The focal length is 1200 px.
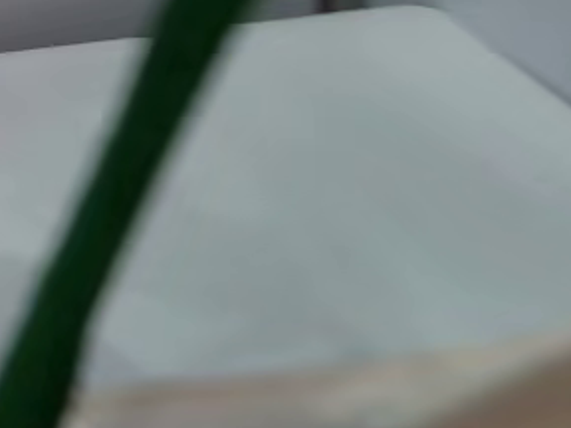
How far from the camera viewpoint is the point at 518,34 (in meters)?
0.739

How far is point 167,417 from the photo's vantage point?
451 mm

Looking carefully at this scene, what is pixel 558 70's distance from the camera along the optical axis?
0.708 m

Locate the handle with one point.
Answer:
[92, 298]

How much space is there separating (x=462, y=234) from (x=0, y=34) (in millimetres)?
406

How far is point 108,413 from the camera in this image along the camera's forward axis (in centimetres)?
45.1

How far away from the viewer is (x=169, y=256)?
545 mm

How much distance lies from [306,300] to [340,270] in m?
0.028

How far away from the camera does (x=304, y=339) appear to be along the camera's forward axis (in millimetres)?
483

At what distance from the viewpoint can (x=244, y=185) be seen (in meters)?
0.603

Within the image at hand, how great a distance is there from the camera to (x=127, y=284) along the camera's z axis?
1.726ft

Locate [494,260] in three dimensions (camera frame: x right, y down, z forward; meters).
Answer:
(0.093, 0.021, 0.537)

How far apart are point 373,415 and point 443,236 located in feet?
0.426

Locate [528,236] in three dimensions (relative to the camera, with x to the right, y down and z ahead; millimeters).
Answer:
(112, 11, 559)
